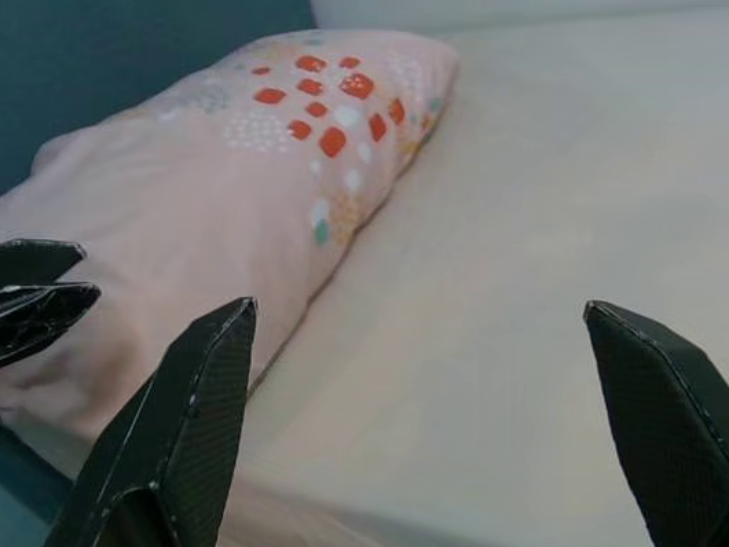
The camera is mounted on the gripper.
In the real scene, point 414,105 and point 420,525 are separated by 45.1 cm, point to point.
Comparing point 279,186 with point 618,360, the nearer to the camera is point 618,360.
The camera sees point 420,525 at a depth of 32.4 cm.
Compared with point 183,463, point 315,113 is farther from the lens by 45.8 cm.
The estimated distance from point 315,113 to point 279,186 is 10.8 cm.
